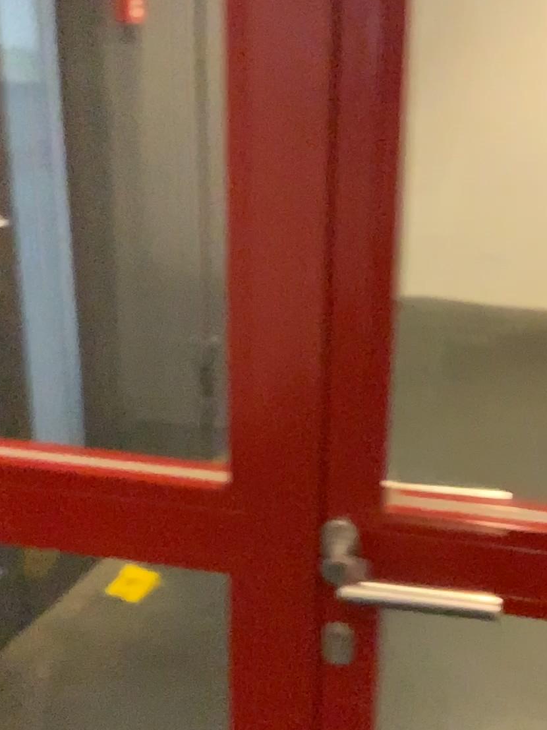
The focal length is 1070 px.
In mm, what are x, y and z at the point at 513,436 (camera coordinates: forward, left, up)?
(3895, -883, -264)

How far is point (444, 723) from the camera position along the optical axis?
2381 mm

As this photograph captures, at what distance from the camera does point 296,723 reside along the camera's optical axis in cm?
108

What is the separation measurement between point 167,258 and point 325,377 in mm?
2048

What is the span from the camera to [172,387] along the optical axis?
305 cm

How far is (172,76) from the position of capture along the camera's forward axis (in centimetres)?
284

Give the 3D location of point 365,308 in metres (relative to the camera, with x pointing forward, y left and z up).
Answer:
(0.92, -0.08, 0.05)

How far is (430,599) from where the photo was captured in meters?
0.97

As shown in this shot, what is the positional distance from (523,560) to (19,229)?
6.23 feet

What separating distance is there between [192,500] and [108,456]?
0.34 ft

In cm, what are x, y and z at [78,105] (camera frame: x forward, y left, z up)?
(285, 51, 68)

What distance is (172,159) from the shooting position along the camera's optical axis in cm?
287

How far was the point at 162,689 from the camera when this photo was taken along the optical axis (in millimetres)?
2507

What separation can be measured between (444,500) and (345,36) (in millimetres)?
424

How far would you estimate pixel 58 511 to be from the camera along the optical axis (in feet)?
3.48

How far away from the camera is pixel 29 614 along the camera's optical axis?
2.74m
